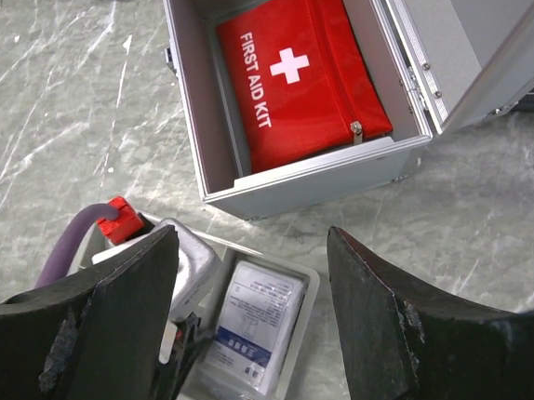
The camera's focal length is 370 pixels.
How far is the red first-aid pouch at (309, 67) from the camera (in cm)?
35.9
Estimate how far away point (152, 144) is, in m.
0.413
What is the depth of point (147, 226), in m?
0.206
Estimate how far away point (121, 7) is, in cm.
46.6
